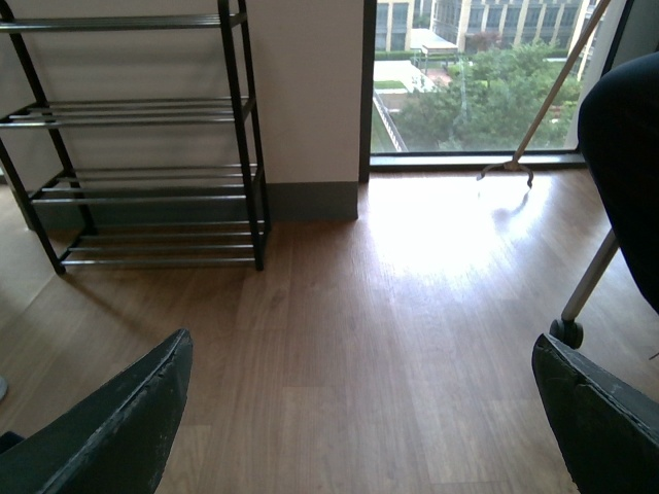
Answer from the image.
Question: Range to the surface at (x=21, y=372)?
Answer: 75.5cm

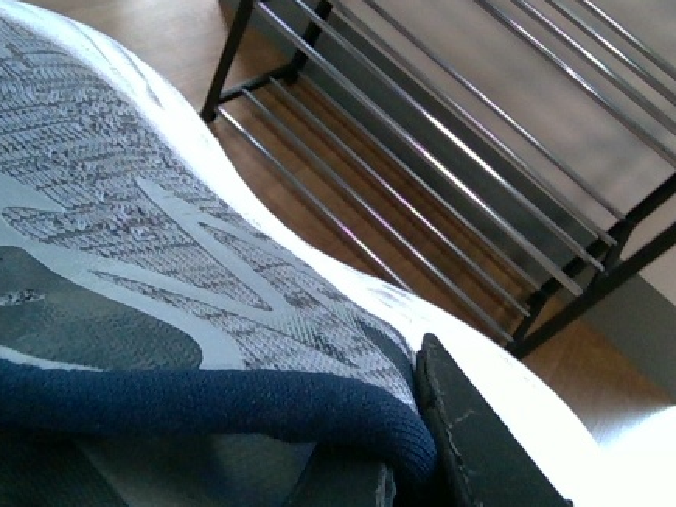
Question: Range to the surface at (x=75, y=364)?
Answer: 7.4cm

